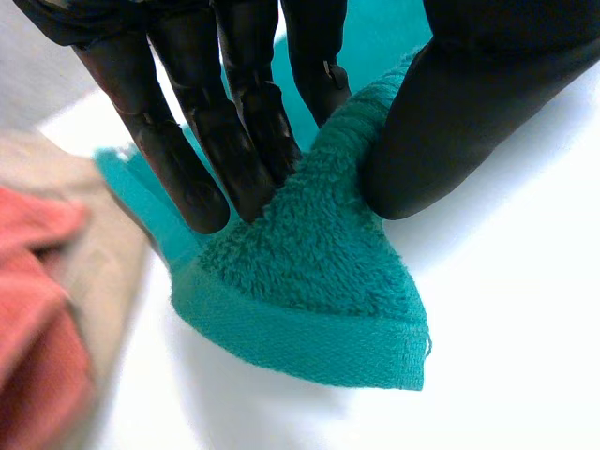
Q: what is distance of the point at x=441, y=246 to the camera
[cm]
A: 19.9
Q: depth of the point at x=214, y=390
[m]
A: 0.189
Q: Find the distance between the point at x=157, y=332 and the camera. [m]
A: 0.212
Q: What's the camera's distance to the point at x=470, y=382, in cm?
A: 16.7
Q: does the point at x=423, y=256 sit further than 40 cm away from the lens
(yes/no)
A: No.
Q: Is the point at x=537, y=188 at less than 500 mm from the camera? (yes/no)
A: Yes.
